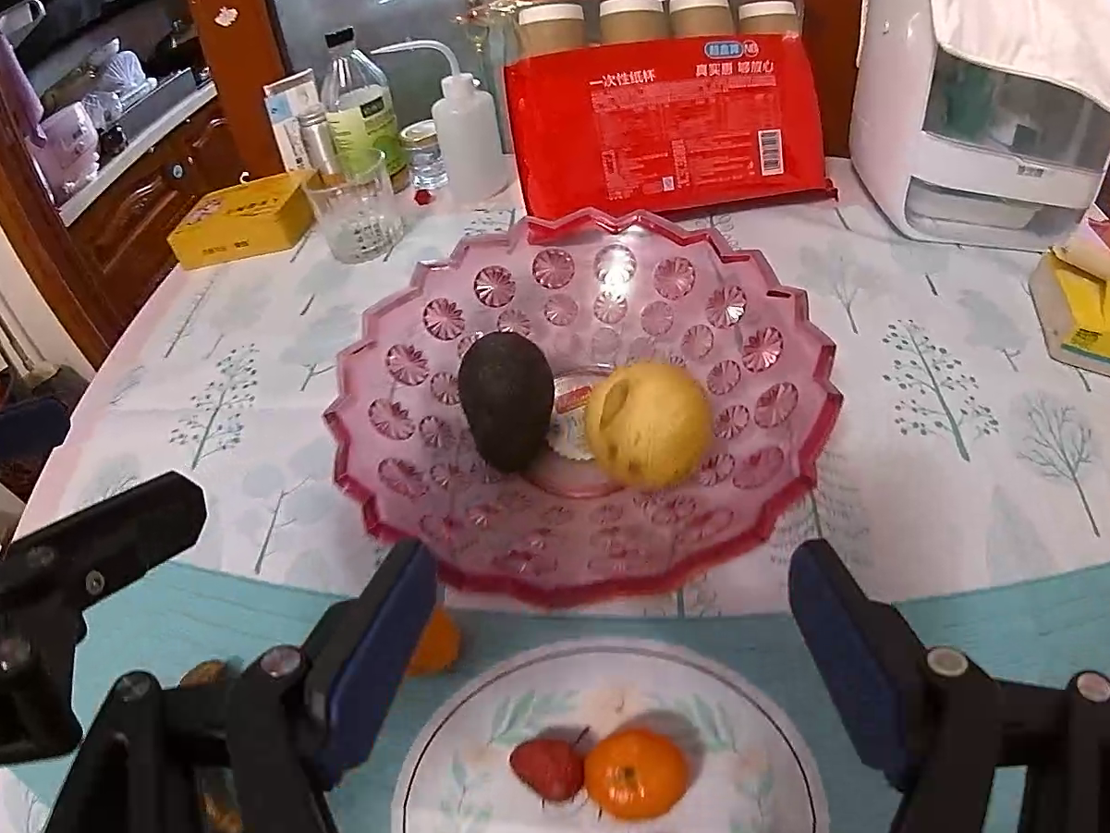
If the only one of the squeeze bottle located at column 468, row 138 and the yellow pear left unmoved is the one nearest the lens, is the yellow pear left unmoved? yes
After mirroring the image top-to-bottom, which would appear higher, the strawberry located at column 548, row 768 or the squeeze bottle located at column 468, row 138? the strawberry
